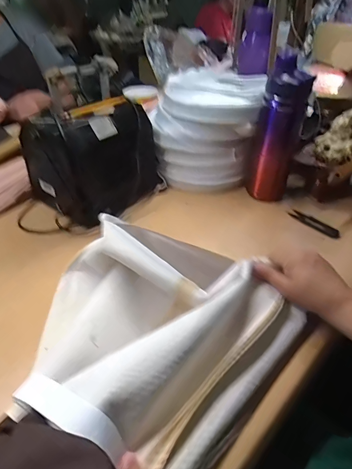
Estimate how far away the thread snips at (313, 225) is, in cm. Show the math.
Edges: (288, 211), (339, 237)
True size ≈ 9.6 cm
Size in pixels = √((339 − 288)² + (237 − 211)²) = 57 px
Focal length ≈ 340 px
Distance from the camera = focal length × true size / size in pixels = 340 × 9.6 / 57 = 57.3 cm
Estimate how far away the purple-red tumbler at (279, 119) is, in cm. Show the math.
Edges: (296, 55), (258, 200)
True size ≈ 25.7 cm
Size in pixels = √((296 − 258)² + (200 − 55)²) = 150 px
Distance from the camera = focal length × true size / size in pixels = 340 × 25.7 / 150 = 58.3 cm
